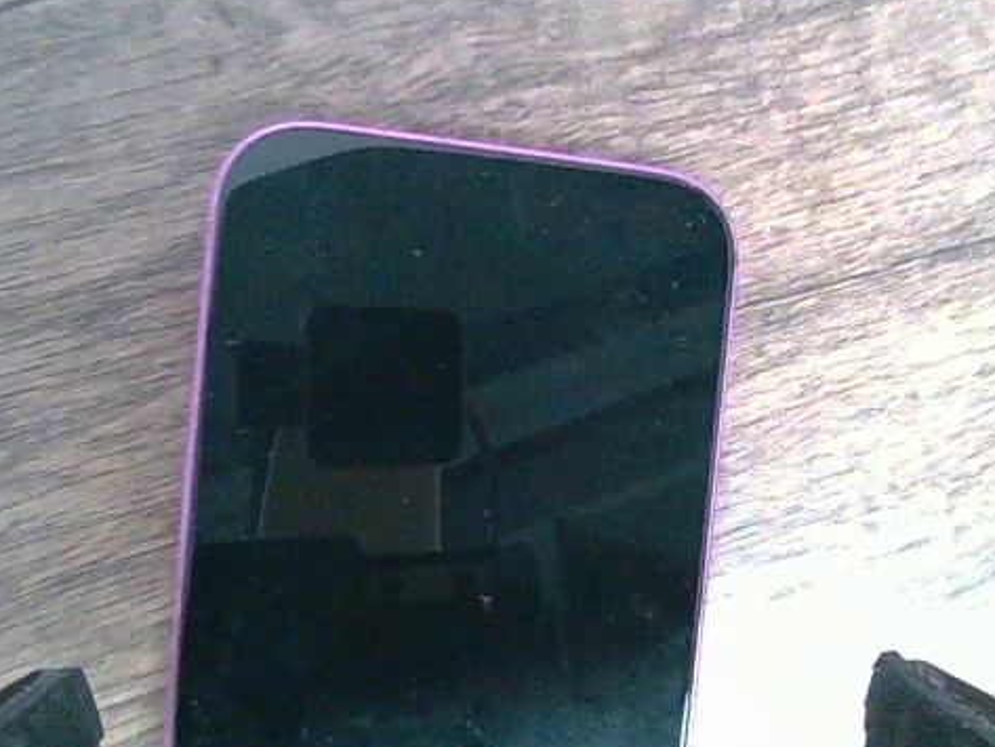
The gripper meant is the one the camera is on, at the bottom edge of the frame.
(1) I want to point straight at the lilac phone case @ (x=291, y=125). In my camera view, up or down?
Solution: up
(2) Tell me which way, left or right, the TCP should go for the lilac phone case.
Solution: left
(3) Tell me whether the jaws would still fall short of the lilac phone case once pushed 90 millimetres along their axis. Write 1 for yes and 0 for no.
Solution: 0
